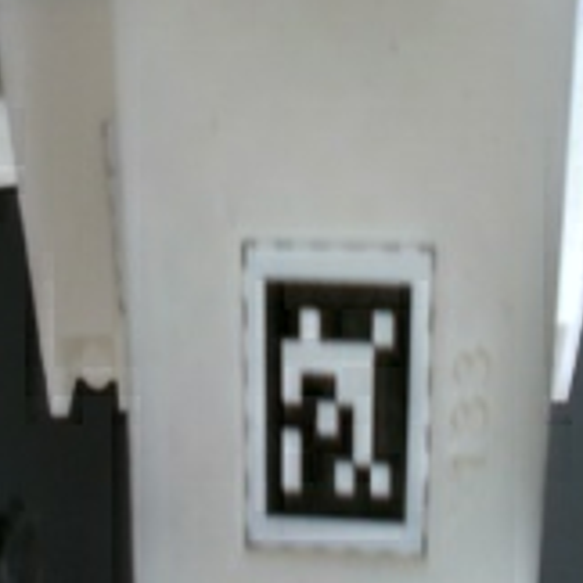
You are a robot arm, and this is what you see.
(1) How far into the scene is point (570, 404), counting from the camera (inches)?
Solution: 12.3 in
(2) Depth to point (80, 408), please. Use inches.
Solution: 11.4 in
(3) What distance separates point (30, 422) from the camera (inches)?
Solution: 11.4 in
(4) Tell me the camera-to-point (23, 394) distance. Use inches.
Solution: 11.2 in
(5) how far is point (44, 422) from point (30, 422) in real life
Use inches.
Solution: 0.3 in
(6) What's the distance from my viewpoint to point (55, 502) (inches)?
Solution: 12.1 in
